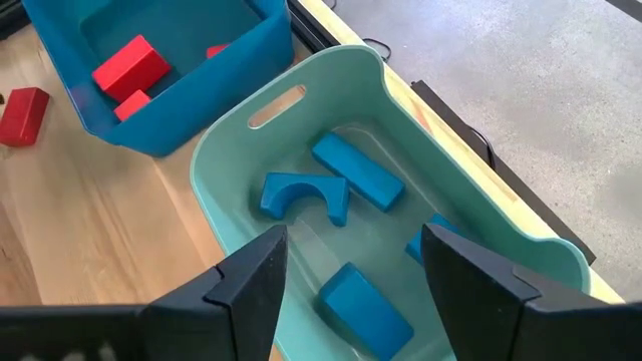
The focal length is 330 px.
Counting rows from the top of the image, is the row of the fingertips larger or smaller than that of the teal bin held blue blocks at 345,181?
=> larger
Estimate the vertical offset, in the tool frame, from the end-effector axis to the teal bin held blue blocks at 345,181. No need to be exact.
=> down: 1 inch
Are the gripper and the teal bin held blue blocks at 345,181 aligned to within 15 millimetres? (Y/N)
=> N
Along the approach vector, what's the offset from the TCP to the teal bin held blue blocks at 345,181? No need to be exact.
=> 5 inches
